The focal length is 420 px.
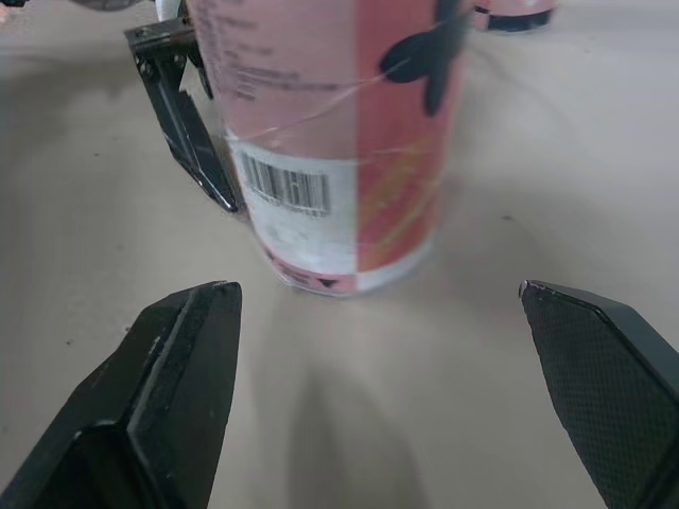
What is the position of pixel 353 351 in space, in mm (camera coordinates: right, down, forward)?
(4, 29, 127)

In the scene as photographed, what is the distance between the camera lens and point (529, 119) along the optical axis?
20.0 centimetres

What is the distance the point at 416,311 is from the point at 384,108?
0.069 m

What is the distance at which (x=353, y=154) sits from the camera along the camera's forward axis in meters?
0.097

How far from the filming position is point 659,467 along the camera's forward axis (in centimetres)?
6.0

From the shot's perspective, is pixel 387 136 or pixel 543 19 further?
pixel 543 19

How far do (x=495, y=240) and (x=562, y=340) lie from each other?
0.071 m

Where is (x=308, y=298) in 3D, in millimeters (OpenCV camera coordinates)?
(-11, 14, 140)

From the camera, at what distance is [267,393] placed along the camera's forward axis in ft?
0.390

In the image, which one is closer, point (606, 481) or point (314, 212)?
point (606, 481)

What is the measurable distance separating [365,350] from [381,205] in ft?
0.149

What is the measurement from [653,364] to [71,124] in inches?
9.98

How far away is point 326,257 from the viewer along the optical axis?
125mm

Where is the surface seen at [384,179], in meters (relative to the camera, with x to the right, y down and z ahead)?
(0.011, -0.019, 0.104)

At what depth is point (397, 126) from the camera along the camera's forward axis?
94mm

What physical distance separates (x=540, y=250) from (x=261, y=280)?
0.099 meters

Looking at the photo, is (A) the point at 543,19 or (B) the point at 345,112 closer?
(B) the point at 345,112

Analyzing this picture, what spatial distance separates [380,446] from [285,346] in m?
0.040

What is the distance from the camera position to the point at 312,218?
0.113 metres

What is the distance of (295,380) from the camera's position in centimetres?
12.2

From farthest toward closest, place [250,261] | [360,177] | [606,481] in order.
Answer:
[250,261], [360,177], [606,481]

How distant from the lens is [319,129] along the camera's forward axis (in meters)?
0.092

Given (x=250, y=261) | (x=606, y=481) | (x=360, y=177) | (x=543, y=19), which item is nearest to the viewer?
(x=606, y=481)
